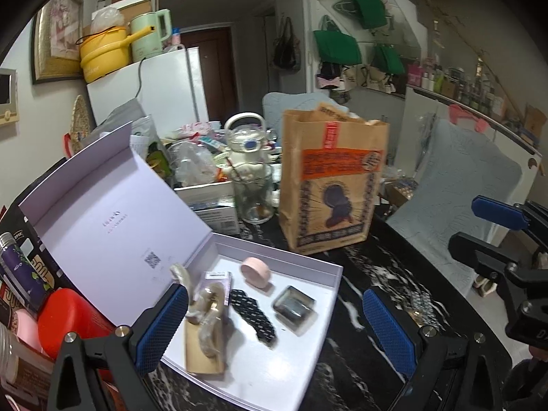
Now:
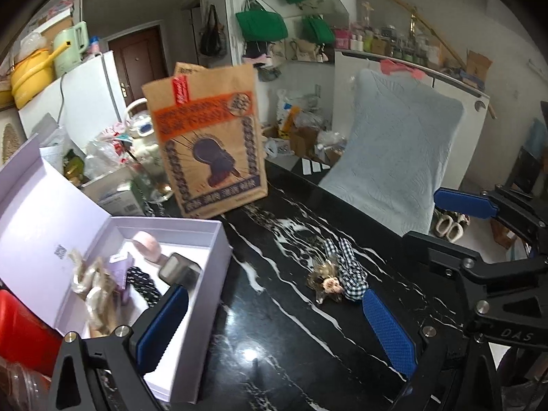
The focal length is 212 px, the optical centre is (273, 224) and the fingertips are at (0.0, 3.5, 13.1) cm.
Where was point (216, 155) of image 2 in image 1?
[339, 201]
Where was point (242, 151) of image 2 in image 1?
[360, 201]
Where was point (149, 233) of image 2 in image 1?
[261, 260]
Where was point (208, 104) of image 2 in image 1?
[349, 155]
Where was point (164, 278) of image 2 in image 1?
[278, 309]
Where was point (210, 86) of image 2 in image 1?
[355, 139]
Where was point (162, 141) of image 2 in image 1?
[301, 180]
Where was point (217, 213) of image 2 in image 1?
[321, 250]
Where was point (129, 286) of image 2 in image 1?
[228, 307]
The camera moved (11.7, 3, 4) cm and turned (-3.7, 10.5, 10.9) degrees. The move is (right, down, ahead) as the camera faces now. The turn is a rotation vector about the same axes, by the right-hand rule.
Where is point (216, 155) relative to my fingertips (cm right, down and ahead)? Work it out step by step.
In image 1: (339, 201)
Lens distortion: too large to triangulate
Depth ~ 28.6 cm
Right of the camera ~ -8.3 cm
Down from the camera ~ -10.0 cm
Offset = (right, down, depth) - fingertips = (-8.3, -10.0, 28.6) - (0.0, 3.5, 13.1) = (-8.3, -13.5, 15.5) cm
Is that point where the fingertips would close? no
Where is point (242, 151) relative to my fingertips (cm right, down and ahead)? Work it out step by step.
In image 1: (360, 201)
Lens distortion: too large to triangulate
Depth ~ 30.3 cm
Right of the camera ~ -4.7 cm
Down from the camera ~ -11.0 cm
Offset = (right, down, depth) - fingertips = (-4.7, -11.0, 30.3) - (0.0, 3.5, 13.1) = (-4.7, -14.5, 17.2) cm
Is that point where the fingertips would close? no
